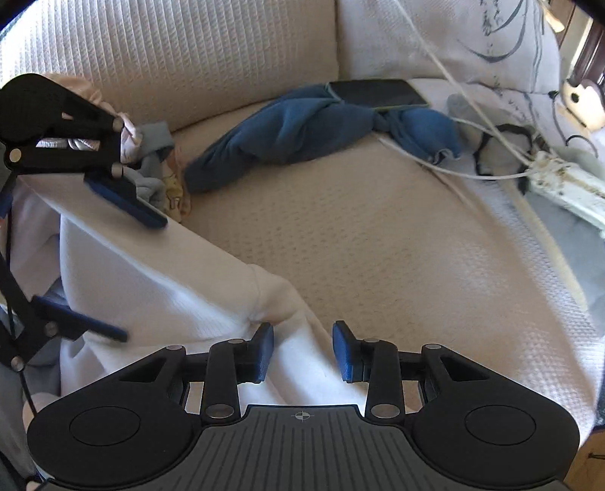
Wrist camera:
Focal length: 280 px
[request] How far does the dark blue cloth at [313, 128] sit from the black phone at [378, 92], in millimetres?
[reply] 172
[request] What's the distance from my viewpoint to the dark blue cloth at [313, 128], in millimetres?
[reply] 280
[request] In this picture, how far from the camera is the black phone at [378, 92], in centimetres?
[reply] 36.2
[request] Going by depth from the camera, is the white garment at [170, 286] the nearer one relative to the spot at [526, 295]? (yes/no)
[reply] yes
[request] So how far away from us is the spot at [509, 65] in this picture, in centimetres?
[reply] 48.6
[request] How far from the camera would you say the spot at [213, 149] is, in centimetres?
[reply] 26.2
